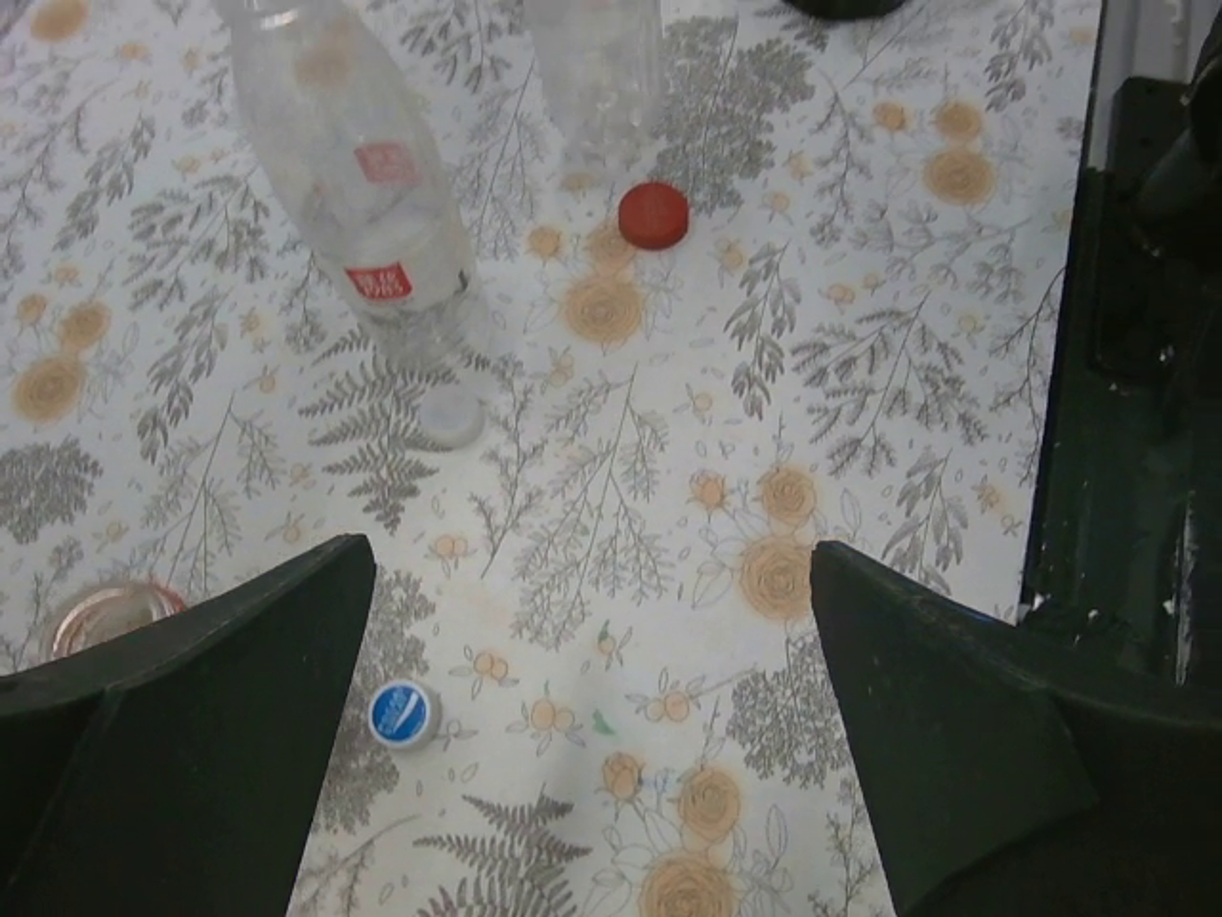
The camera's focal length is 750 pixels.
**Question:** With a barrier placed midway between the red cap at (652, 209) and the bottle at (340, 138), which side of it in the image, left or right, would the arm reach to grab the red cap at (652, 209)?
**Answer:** Right

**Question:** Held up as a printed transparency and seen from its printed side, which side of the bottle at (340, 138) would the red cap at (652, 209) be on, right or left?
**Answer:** Right

